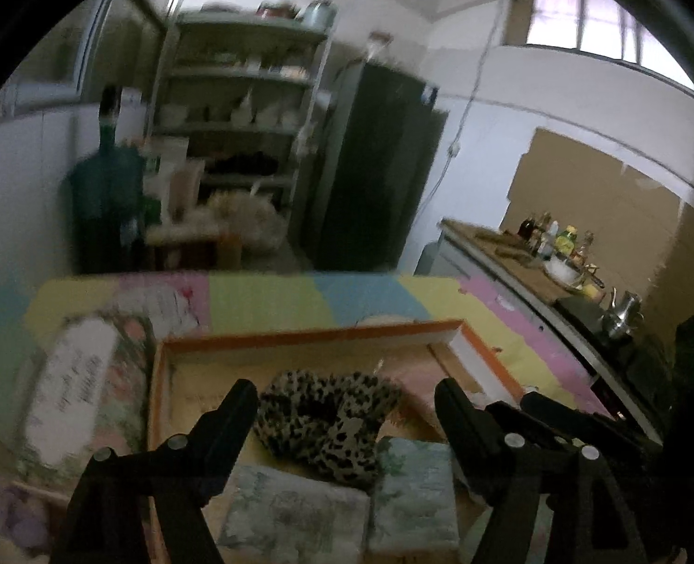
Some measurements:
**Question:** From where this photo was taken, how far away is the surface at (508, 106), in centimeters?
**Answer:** about 129.0 cm

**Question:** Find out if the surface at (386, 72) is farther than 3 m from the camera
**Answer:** nope

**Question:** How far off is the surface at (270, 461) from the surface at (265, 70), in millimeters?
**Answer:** about 2102 mm

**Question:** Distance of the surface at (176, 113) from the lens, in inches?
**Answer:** about 50.6 in

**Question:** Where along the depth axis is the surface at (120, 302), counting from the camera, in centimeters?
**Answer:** about 24.2 cm

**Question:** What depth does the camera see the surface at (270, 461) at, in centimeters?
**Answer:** about 15.6 cm

